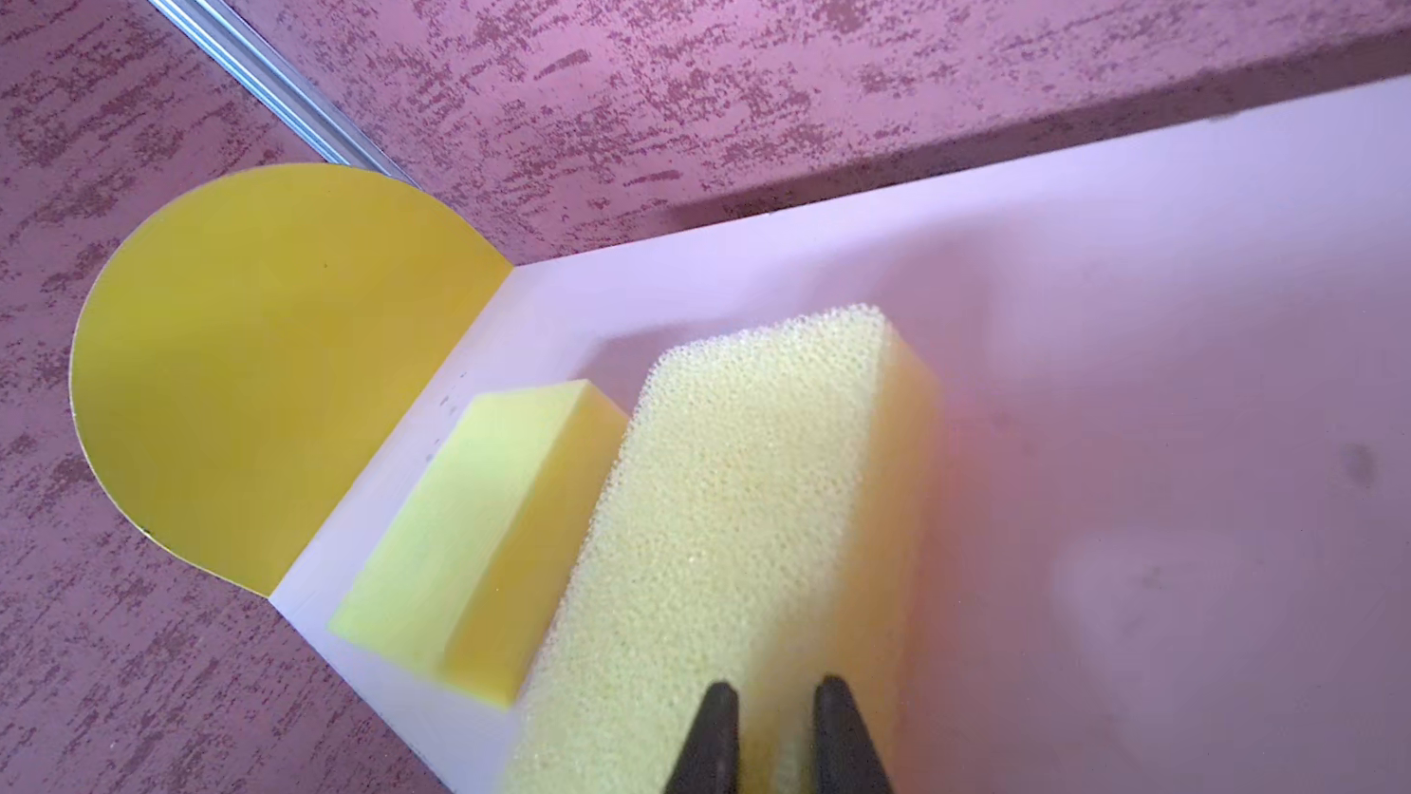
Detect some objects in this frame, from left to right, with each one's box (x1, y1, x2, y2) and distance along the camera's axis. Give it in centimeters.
1. yellow paper semicircle: [70, 164, 511, 595], 29.7 cm
2. yellow sponge: [329, 382, 626, 708], 17.3 cm

